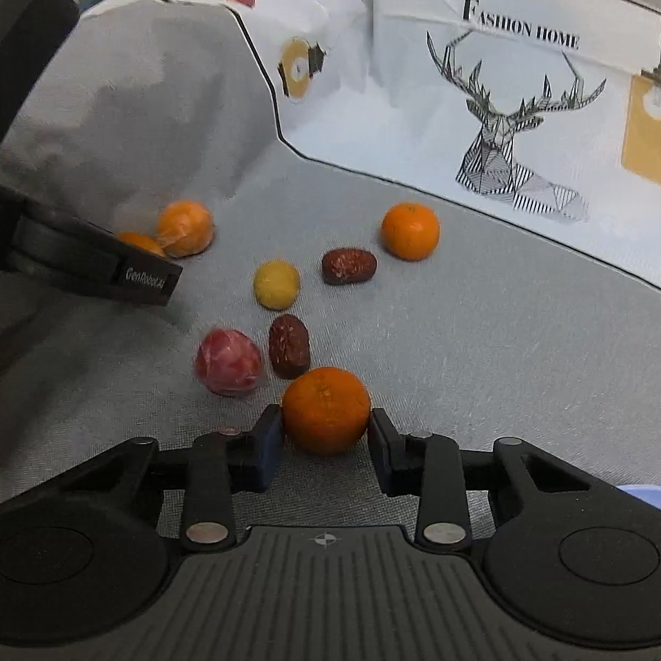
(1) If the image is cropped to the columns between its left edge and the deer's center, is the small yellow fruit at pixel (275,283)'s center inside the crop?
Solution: Yes.
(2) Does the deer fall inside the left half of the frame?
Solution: No.
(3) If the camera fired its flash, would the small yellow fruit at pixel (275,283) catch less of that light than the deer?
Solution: No.
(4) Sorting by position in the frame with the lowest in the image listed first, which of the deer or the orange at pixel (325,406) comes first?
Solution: The orange.
